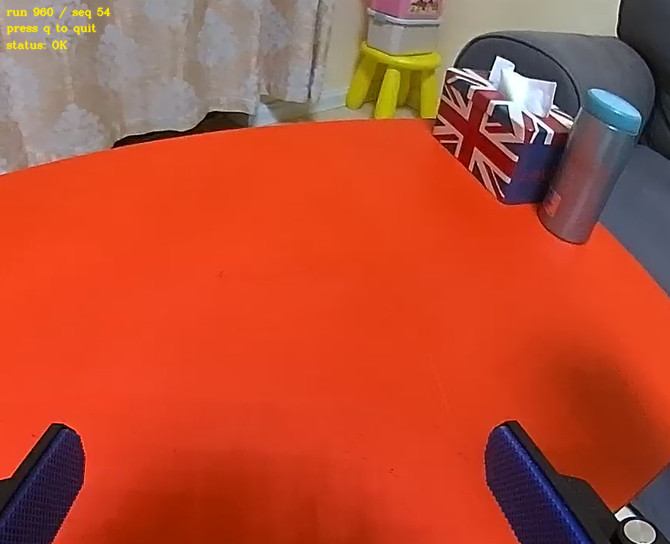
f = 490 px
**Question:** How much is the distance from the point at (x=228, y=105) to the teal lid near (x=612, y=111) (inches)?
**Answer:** Looks like 45.0 inches.

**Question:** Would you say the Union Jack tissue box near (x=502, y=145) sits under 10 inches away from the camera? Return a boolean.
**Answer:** False

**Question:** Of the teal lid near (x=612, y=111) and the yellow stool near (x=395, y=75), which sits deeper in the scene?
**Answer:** My answer is the yellow stool.

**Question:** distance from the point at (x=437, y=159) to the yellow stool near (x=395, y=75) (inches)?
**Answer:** My estimate is 44.6 inches.

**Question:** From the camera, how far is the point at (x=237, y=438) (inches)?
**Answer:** Its depth is about 10.8 inches.

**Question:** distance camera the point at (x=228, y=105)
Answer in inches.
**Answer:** Close to 52.0 inches.

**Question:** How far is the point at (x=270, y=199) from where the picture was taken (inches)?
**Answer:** 18.1 inches or so.

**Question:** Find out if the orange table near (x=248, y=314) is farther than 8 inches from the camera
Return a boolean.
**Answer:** True

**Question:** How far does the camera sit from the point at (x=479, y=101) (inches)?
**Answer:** I'd say 20.1 inches.

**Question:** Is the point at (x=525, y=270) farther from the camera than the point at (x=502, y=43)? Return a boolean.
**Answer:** False

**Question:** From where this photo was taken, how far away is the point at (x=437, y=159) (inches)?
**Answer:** Roughly 22.4 inches from the viewpoint.

